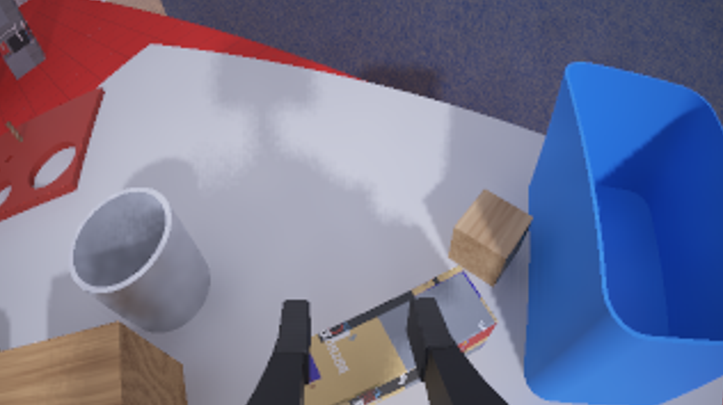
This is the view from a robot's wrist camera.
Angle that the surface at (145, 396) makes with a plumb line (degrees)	0
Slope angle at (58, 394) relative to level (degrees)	0
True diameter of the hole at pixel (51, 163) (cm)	5.4
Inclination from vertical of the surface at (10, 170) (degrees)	87
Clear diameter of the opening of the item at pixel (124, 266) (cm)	5.3
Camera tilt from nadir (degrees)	38
